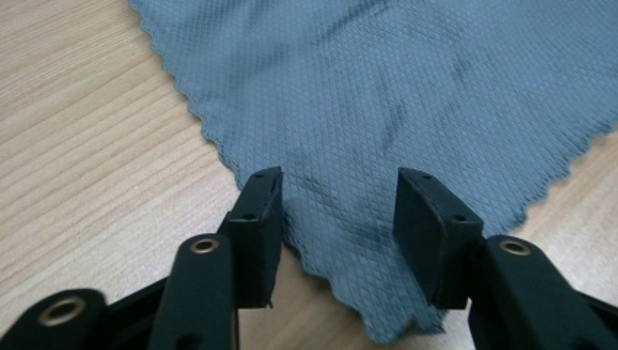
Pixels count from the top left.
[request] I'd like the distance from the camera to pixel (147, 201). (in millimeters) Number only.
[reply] 116
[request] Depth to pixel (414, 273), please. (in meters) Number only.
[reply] 0.082
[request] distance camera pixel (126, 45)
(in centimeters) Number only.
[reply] 15.5
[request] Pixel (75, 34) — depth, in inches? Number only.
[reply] 6.3
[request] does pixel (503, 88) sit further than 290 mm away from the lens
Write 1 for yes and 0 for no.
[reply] 0
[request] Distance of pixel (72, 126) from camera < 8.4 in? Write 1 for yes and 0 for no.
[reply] 1
